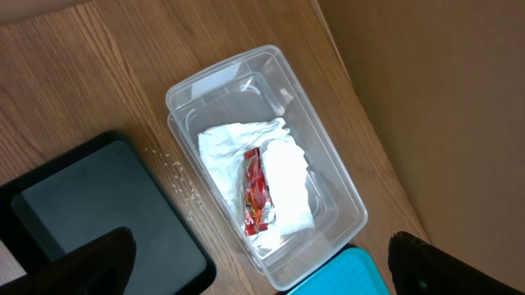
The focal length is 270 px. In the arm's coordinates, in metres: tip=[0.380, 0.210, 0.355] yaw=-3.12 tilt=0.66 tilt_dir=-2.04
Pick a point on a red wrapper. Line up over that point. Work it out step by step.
Red wrapper: pixel (259, 210)
Where the gripper would land: (185, 192)
Gap right in the image ≈ 0.107 m
Gap up in the image ≈ -0.024 m
Image right, in the arm's axes = (cos(yaw), sin(yaw)) = (cos(-3.12), sin(-3.12)) = (-1.000, -0.022)
Image up, in the arm's axes = (-sin(yaw), cos(yaw)) = (0.022, -1.000)
Move = gap right · image right + gap up · image up = 0.107 · (-1.000, -0.022) + (-0.024) · (0.022, -1.000) = (-0.108, 0.022) m
Target = tip + move = (0.380, 0.210) + (-0.108, 0.022) = (0.272, 0.232) m
Length of the move = √((-0.108)² + 0.022²) = 0.110 m
Lined up before the move (within 0.02 m)? 0.110 ≥ 0.02, so no
